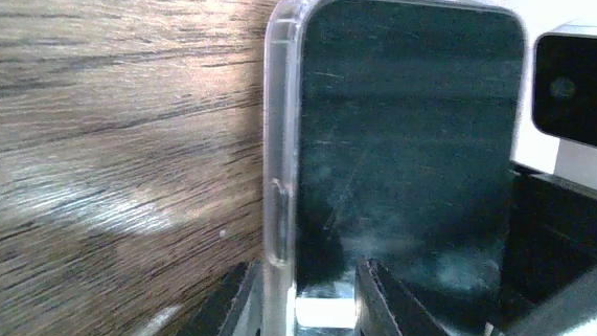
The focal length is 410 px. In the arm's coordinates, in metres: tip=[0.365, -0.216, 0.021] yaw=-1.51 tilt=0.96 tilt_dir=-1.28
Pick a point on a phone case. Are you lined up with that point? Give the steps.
Phone case: pixel (294, 10)
Spot straight below the gripper: (309, 284)
Offset right in the image ≈ 0.003 m
Offset up in the image ≈ 0.062 m
Image right, in the arm's axes = (cos(yaw), sin(yaw)) = (cos(-1.51), sin(-1.51)) = (0.061, -0.998)
Image up, in the arm's axes = (-sin(yaw), cos(yaw)) = (0.998, 0.061)
Move = offset right * image right + offset up * image up = 0.003 * (0.061, -0.998) + 0.062 * (0.998, 0.061) = (0.062, 0.001) m
Goal = tip + move = (0.365, -0.216) + (0.062, 0.001) = (0.427, -0.215) m
Distance to move = sqrt(0.062^2 + 0.001^2) = 0.062 m
Lined up (within 0.02 m)? 0.062 >= 0.02, so no
